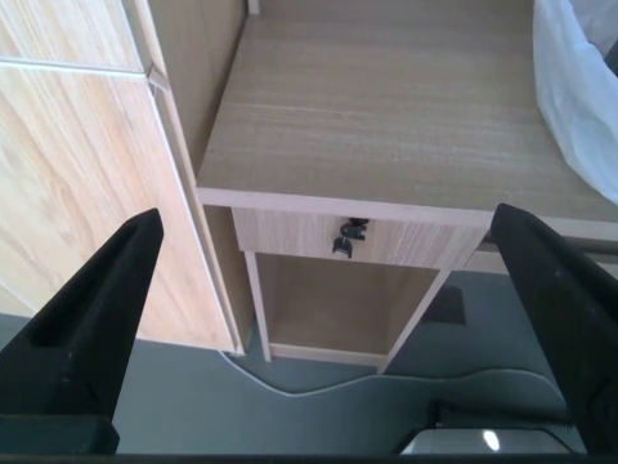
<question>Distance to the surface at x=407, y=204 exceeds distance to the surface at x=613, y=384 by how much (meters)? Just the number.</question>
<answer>0.358</answer>
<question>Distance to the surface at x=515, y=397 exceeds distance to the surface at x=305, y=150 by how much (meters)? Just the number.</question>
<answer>0.581</answer>
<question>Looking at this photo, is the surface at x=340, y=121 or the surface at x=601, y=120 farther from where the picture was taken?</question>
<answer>surface at x=340, y=121</answer>
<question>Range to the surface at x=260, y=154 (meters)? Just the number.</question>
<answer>0.470</answer>
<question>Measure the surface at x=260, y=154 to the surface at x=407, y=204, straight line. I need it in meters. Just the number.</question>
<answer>0.166</answer>
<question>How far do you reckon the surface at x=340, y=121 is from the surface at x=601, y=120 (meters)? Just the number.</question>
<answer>0.256</answer>
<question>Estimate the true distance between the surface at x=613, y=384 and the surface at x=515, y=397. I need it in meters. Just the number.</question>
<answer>1.135</answer>
